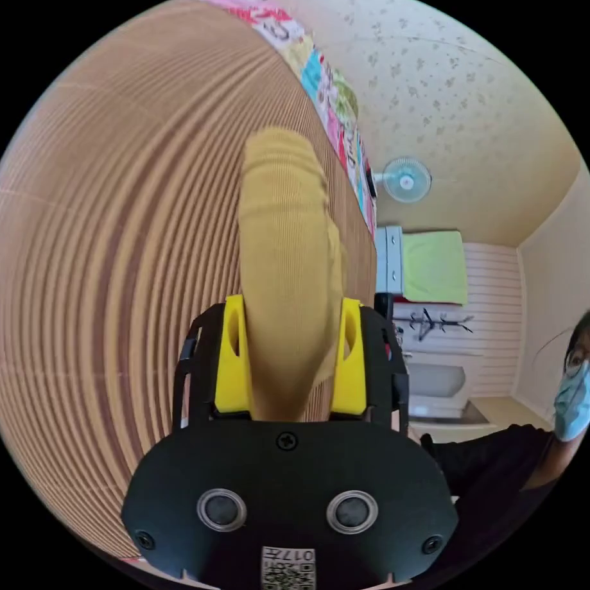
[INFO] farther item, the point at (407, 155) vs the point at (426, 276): The point at (426, 276).
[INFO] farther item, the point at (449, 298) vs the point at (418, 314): The point at (418, 314).
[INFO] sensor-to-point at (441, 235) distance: 1.82 metres.
